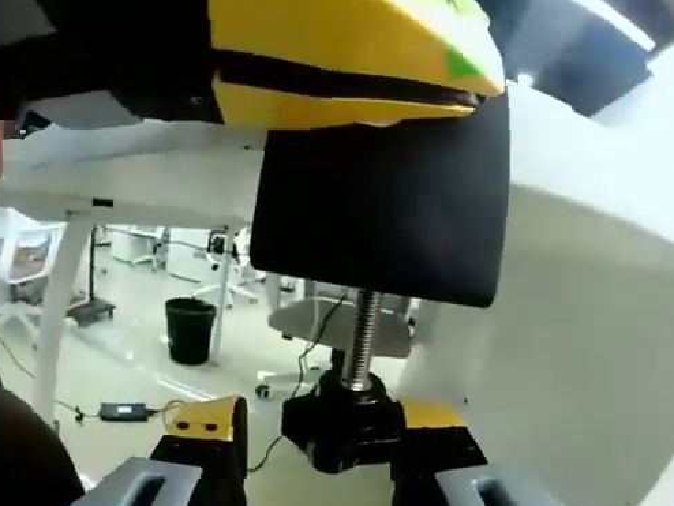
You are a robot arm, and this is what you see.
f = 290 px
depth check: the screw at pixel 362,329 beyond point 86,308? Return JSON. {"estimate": false}
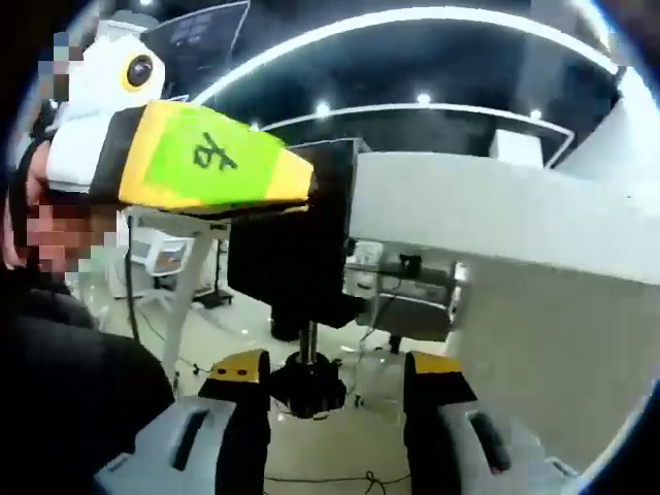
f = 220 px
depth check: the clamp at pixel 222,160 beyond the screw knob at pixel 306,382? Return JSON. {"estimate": false}
